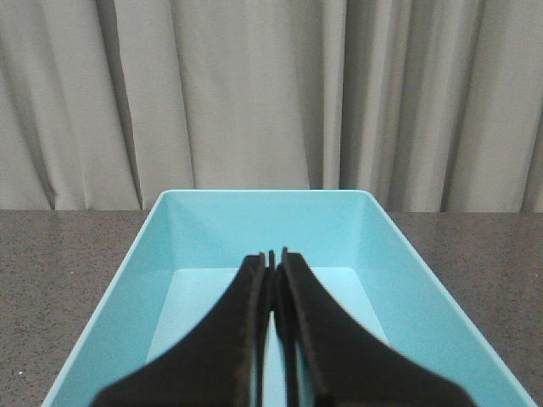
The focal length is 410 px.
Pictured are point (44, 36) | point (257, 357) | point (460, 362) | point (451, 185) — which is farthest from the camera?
point (451, 185)

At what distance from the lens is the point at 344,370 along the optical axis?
0.06 metres

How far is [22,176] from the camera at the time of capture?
0.65m

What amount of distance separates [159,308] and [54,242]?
238 millimetres

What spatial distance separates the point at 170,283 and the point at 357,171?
371mm

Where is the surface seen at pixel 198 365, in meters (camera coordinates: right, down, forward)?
(-0.011, 0.028, 0.064)

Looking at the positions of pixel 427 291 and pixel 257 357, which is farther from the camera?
pixel 427 291

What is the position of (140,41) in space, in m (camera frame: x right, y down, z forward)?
(-0.182, -0.198, 0.578)

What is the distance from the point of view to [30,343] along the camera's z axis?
15.12 inches

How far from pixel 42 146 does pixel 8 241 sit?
15.8 centimetres

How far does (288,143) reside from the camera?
0.65 metres

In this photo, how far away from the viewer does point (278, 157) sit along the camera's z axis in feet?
2.16

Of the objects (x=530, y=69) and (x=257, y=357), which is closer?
(x=257, y=357)

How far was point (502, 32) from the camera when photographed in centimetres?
61.1

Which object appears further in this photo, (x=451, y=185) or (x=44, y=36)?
(x=451, y=185)

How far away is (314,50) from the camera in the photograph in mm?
629

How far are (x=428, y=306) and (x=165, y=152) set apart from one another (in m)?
0.45

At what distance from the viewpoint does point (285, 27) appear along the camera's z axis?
1.927 ft

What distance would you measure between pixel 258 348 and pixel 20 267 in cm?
52.2

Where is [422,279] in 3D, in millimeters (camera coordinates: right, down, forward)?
(117, 74, 328)

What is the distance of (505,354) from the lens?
0.38 meters

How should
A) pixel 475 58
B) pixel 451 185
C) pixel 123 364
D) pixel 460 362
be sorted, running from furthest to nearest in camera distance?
pixel 451 185 → pixel 475 58 → pixel 123 364 → pixel 460 362

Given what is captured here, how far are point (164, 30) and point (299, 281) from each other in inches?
21.89
